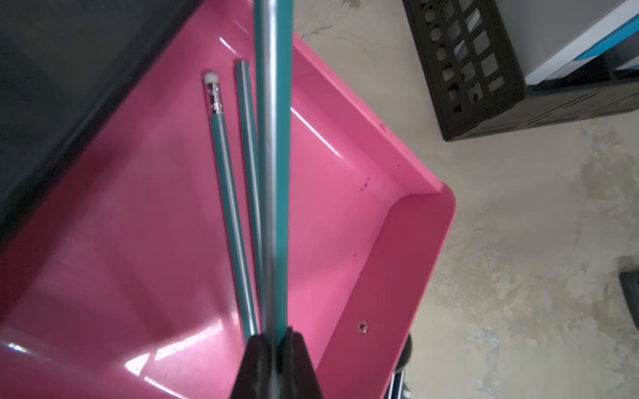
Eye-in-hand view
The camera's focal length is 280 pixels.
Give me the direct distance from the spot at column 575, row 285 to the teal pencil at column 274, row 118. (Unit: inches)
14.9in
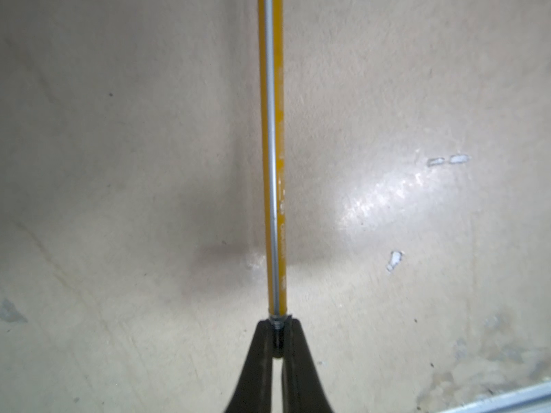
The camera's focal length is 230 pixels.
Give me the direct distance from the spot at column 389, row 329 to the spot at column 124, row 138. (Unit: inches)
6.2in
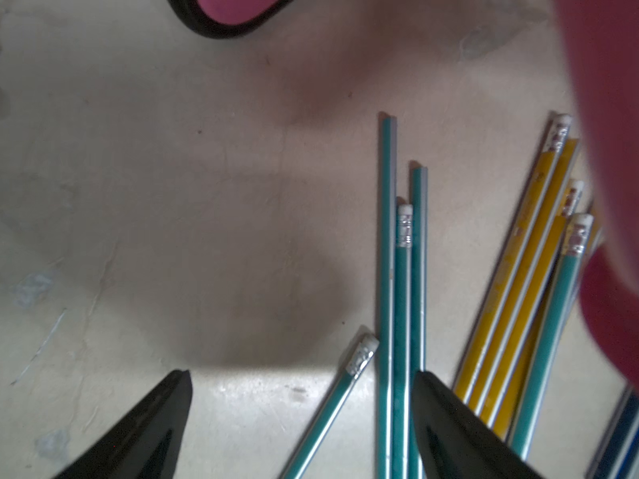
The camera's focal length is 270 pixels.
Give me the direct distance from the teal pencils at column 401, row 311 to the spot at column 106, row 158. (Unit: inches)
6.0in
